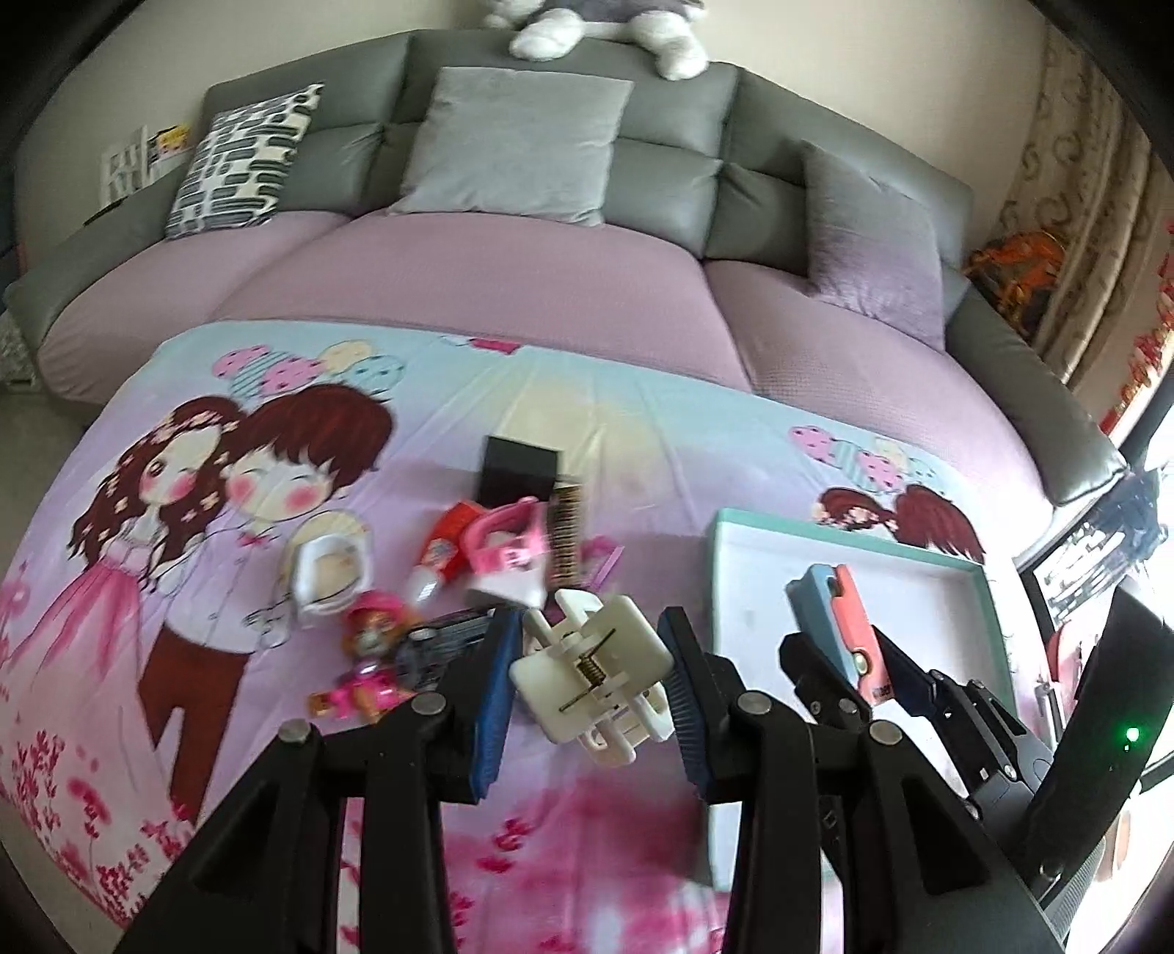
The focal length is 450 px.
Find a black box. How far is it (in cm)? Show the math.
Position in the image: (518, 467)
Endpoints: (481, 470), (554, 483)
Size in the image = sqrt((554 - 481)^2 + (483 - 470)^2) = 74 px
Physical size ≈ 4.7 cm
Depth = focal length * physical size / size in the image = 450 * 4.7 / 74 = 28.6 cm
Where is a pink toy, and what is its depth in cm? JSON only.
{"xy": [507, 544], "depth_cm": 23.5}
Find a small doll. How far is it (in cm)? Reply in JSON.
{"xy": [367, 646], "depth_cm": 20.0}
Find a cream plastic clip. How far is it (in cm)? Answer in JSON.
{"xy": [595, 679], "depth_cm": 10.4}
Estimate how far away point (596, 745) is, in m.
0.120
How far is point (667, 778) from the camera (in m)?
0.207
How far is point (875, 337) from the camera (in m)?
0.675
